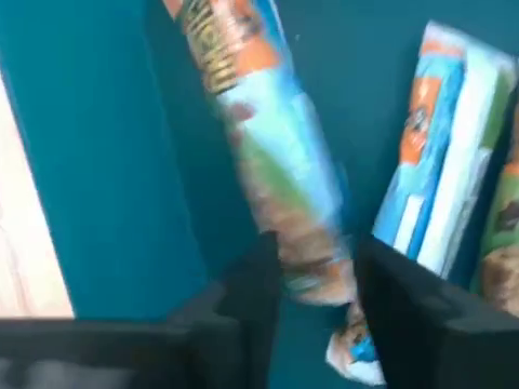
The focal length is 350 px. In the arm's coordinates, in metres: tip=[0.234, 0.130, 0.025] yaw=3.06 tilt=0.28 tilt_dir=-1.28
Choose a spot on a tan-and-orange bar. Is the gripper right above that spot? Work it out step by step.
Tan-and-orange bar: pixel (314, 269)
Spot straight below the gripper: (321, 247)
Error right in the image ~ -0.002 m
Error up in the image ~ -0.008 m
Image right, in the arm's axes = (cos(yaw), sin(yaw)) = (cos(3.06), sin(3.06)) = (-0.997, 0.082)
Image up, in the arm's axes = (-sin(yaw), cos(yaw)) = (-0.082, -0.997)
Move = error right * image right + error up * image up = -0.002 * (-0.997, 0.082) + (-0.008) * (-0.082, -0.997) = (0.003, 0.008) m
Target = tip + move = (0.234, 0.130) + (0.003, 0.008) = (0.237, 0.138) m
Length of the move = sqrt(0.003**2 + 0.008**2) = 0.009 m
Lined up (within 0.02 m)? 0.009 < 0.02, so yes
